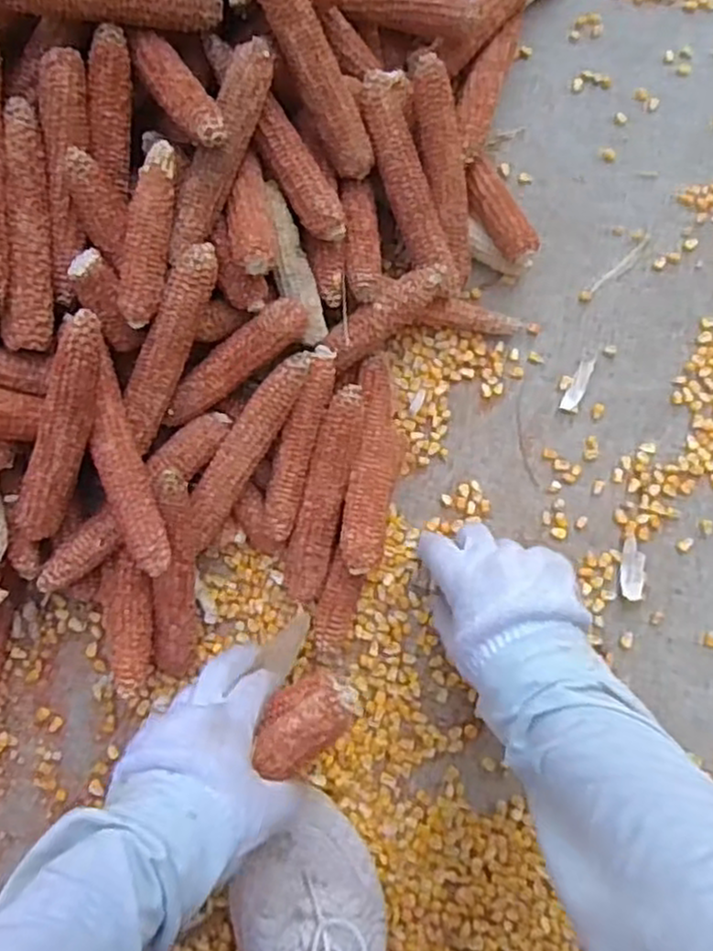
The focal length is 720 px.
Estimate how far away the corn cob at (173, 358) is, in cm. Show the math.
Endpoints: (212, 242), (135, 444)
Actual span ≈ 14.8 cm
Span in pixels = √((212 − 135)² + (444 − 242)²) = 216 px
Distance = focal length × actual span ÷ span in pixels = 720 × 14.8 ÷ 216 = 49.3 cm
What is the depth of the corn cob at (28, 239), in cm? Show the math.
Endpoints: (28, 100), (28, 352)
Actual span ≈ 16.5 cm
Span in pixels = 352 − 100 = 252 px
Distance = focal length × actual span ÷ span in pixels = 720 × 16.5 ÷ 252 = 47.1 cm
